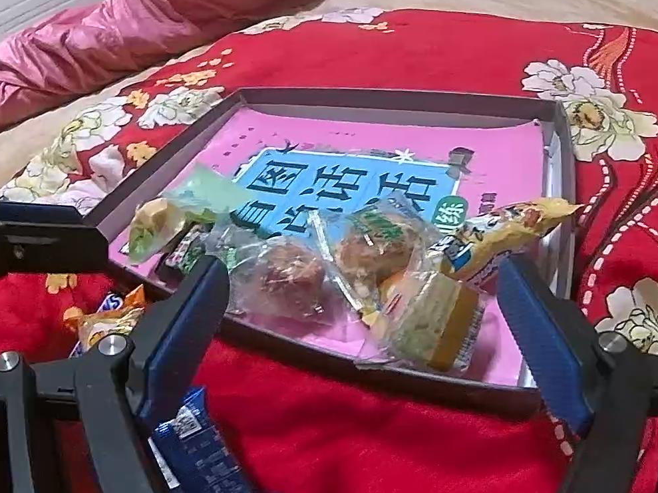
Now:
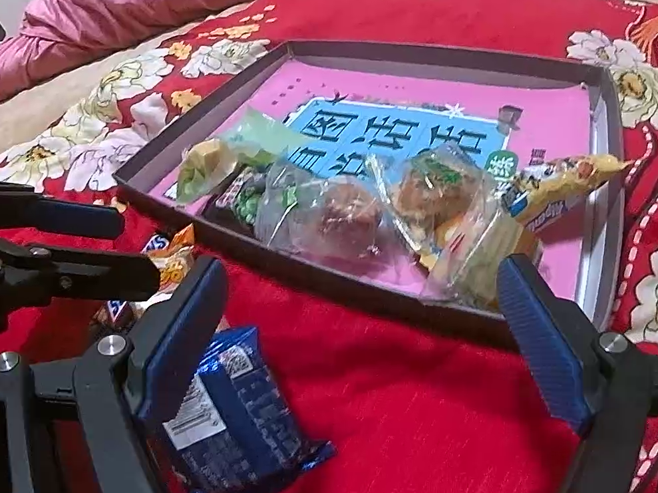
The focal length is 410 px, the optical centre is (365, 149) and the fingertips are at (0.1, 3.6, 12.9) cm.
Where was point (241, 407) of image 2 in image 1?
[192, 465]
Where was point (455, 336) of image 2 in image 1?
[398, 395]
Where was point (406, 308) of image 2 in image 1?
[347, 369]
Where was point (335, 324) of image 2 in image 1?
[280, 384]
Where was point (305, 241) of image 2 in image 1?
[249, 302]
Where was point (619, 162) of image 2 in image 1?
[570, 204]
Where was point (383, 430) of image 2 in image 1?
[334, 484]
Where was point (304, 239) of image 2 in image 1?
[248, 299]
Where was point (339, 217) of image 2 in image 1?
[280, 278]
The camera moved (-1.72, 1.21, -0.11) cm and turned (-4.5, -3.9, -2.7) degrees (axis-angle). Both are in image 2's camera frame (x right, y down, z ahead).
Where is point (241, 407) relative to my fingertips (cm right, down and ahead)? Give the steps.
Same point in image 1: (192, 465)
Lens distortion: too large to triangulate
Depth ≈ 12.5 cm
Right of the camera ≈ -4.6 cm
Down from the camera ≈ 9.6 cm
Offset = (right, down, depth) - fingertips = (-4.6, 9.6, 12.5) - (0.1, 3.6, 12.9) = (-4.7, 6.0, -0.4) cm
Between the fingers? no
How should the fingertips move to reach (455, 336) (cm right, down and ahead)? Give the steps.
Same point in image 1: (398, 395)
Lens distortion: too large to triangulate
Depth ≈ 14.9 cm
Right of the camera ≈ 3.6 cm
Down from the camera ≈ 7.5 cm
Offset = (right, down, depth) - fingertips = (3.6, 7.5, 14.9) - (0.1, 3.6, 12.9) = (3.5, 3.9, 2.0) cm
Between the fingers? no
